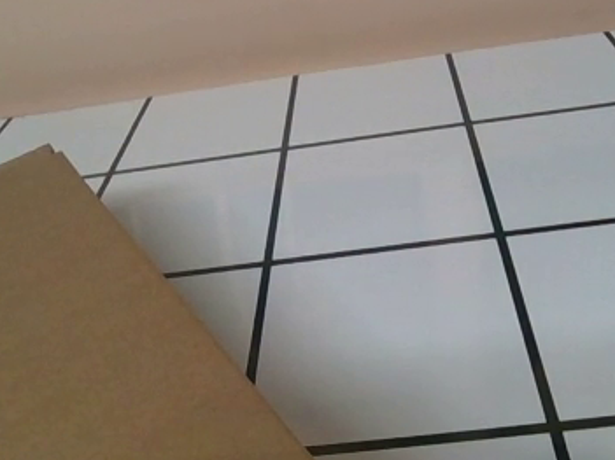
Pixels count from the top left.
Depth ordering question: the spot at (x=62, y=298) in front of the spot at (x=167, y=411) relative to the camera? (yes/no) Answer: No.
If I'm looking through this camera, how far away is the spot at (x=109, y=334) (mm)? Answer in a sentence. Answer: The range from the camera to the spot at (x=109, y=334) is 199 millimetres.
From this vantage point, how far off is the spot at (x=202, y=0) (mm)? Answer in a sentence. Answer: Relative to the camera, the spot at (x=202, y=0) sits at a depth of 469 millimetres.
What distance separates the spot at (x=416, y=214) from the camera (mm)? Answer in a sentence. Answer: In this image, the depth of the spot at (x=416, y=214) is roughly 310 millimetres.
